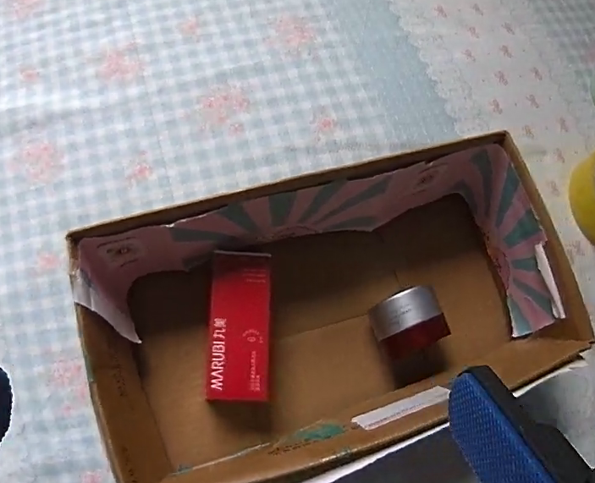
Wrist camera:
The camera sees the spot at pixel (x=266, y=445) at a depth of 347 millimeters.
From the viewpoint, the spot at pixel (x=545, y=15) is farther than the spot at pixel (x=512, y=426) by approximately 428 millimeters.
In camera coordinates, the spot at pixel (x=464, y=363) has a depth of 395 millimeters.
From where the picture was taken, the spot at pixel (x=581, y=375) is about 398 millimeters away.
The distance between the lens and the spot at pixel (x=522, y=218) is 357 millimeters.
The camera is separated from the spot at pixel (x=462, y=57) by 483 millimeters.
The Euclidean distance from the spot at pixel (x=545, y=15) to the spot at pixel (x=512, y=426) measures 577 millimeters.
